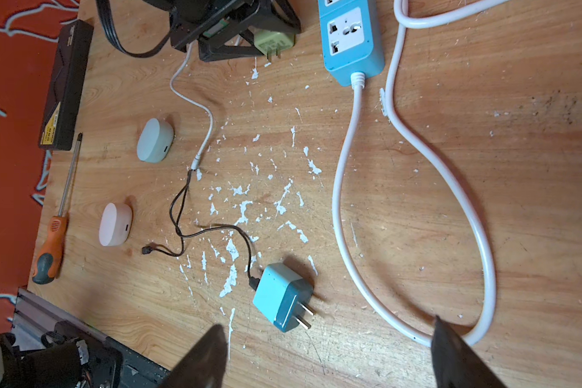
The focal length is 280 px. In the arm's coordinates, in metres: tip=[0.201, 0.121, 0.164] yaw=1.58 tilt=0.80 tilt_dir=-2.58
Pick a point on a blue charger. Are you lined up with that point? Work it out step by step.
Blue charger: pixel (282, 297)
Where the gripper would land if lowered straight down: (423, 279)
Offset right in the image ≈ -0.117 m
Offset up in the image ≈ -0.020 m
Image right, in the arm's axes = (cos(yaw), sin(yaw)) = (cos(1.58), sin(1.58)) = (-0.009, 1.000)
Image up, in the arm's axes = (-sin(yaw), cos(yaw)) = (-1.000, -0.009)
Move = offset right × image right + offset up × image up = -0.117 × (-0.009, 1.000) + (-0.020) × (-1.000, -0.009) = (0.021, -0.117) m
Goal = tip + move = (0.201, 0.121) + (0.021, -0.117) = (0.222, 0.004) m
Length of the move = √(0.021² + (-0.117)²) = 0.119 m
Lined up (within 0.02 m)? 0.119 ≥ 0.02, so no
